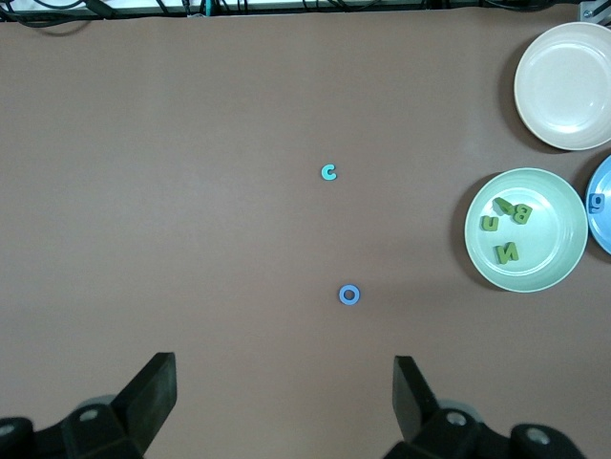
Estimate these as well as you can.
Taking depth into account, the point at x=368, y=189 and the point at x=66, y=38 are 54.8cm apart.
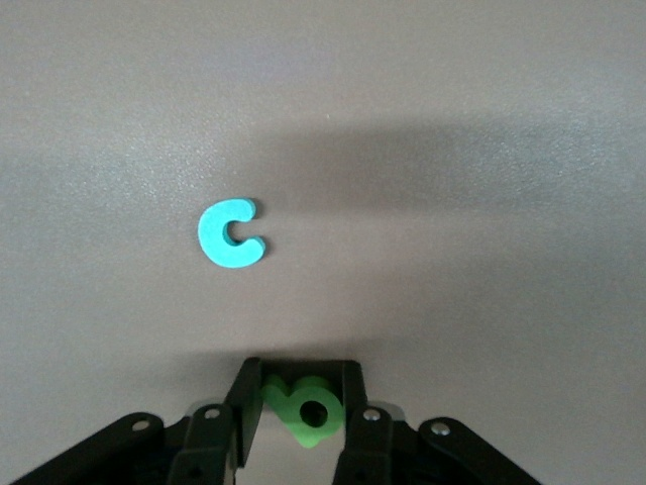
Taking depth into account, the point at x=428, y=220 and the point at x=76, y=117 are 13.3cm apart.
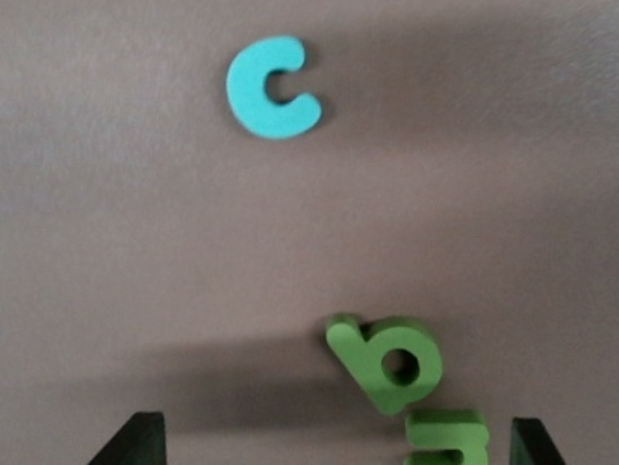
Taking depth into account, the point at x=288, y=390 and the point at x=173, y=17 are 10.8cm apart.
